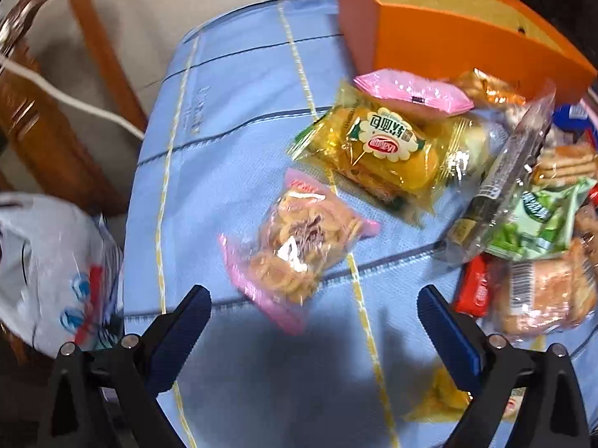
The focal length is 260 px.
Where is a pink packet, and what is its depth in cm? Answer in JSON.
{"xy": [308, 229], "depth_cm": 15.6}
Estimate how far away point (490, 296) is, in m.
0.145
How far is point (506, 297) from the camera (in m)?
0.131
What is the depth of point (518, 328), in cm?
12.1
